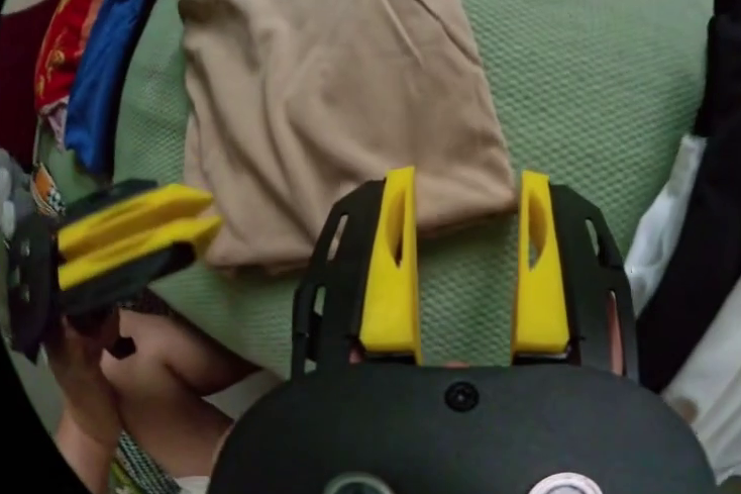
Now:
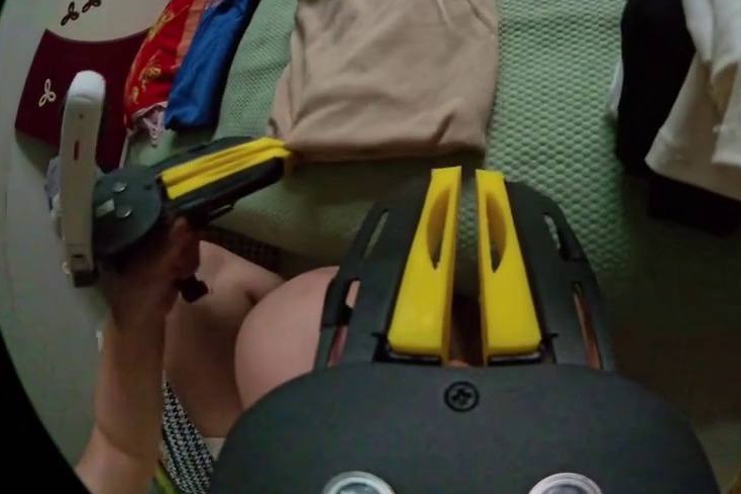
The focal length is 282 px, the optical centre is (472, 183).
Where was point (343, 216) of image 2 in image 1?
[270, 361]
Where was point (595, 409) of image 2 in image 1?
on the gripper
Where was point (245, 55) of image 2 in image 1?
[136, 85]
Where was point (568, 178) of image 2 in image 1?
hidden
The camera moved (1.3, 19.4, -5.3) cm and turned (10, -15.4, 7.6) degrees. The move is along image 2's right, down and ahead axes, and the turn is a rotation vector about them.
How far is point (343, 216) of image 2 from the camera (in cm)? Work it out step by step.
Match in image 1: (270, 361)
Lens distortion: too large to triangulate
Estimated depth ~ 25.8 cm
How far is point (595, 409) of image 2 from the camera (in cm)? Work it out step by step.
Match in image 1: it moves with the camera, so can't triangulate
Estimated depth ~ 4.1 cm
